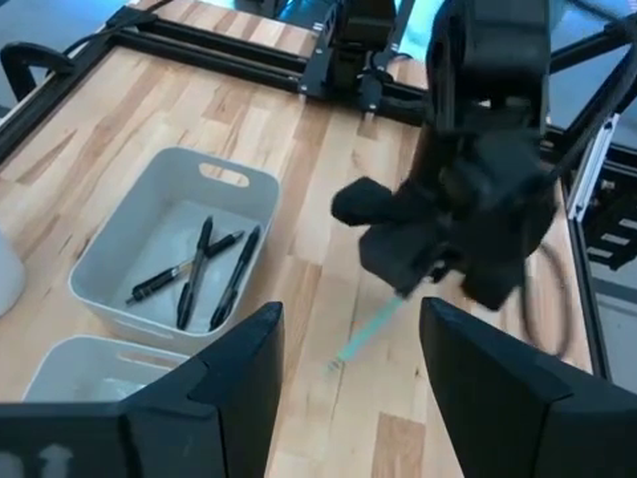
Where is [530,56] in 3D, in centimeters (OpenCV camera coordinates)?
(13.5, -11.6, 27.6)

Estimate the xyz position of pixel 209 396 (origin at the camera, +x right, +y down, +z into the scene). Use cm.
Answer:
(-1.5, 2.2, 6.0)

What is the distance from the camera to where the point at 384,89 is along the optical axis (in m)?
0.694

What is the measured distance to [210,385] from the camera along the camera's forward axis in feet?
0.207

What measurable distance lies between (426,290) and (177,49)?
1.700ft

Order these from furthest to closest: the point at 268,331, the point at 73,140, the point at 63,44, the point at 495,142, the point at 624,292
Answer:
the point at 63,44, the point at 624,292, the point at 73,140, the point at 495,142, the point at 268,331

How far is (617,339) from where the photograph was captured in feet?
4.780

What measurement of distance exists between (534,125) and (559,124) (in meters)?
0.473

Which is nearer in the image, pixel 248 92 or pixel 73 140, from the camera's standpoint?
pixel 73 140

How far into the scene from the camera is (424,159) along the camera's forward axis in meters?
0.332

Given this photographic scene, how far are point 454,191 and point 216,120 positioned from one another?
0.425 metres

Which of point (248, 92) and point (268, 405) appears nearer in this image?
point (268, 405)

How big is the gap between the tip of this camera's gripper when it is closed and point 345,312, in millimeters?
364

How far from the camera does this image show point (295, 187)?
1.831ft

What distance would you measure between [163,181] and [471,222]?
0.338 metres

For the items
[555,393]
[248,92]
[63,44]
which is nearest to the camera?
[555,393]

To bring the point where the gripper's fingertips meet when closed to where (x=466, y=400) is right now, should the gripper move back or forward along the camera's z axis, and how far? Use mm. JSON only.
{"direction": "back", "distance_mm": 28}

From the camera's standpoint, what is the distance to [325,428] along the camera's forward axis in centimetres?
39.5

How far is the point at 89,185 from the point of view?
505 mm

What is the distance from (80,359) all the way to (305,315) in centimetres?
21.4

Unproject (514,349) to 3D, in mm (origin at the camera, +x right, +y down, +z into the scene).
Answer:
(34, 20, 76)

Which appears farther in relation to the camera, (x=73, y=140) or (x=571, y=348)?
(x=73, y=140)

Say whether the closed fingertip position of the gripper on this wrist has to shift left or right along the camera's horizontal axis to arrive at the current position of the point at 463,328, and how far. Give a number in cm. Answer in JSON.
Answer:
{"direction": "right", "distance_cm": 2.1}

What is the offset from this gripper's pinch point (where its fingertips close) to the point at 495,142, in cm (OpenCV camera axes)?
(10.3, -8.1, 16.2)

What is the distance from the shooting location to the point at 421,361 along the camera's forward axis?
1.475 ft

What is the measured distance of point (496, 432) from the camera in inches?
2.80

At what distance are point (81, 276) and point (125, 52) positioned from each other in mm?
445
